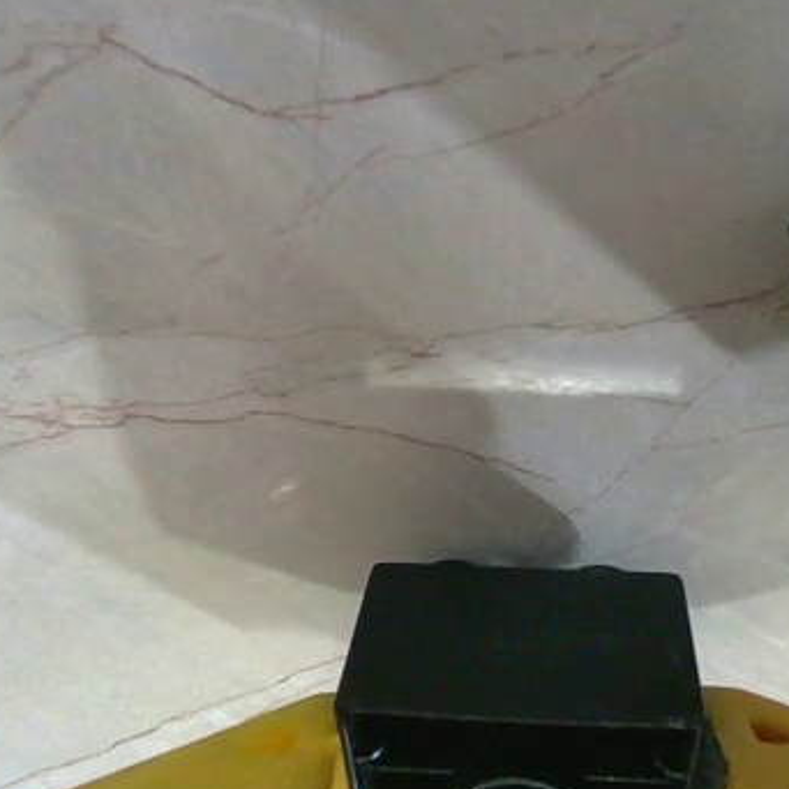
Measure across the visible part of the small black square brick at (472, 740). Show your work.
Real size ≈ 3.2 cm
Edges: (343, 734), (700, 751)
Size in pixels = √((700 - 343)² + (751 - 734)²) = 357 px
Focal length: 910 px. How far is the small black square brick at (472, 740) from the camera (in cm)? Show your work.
Distance = focal length × real size / size in pixels = 910 × 3.2 / 357 = 8.2 cm
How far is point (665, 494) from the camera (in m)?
0.10
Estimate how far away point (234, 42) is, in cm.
7.5
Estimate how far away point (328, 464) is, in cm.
9.6
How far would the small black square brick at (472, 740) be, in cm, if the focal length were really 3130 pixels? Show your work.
Distance = focal length × real size / size in pixels = 3130 × 3.2 / 357 = 28.1 cm
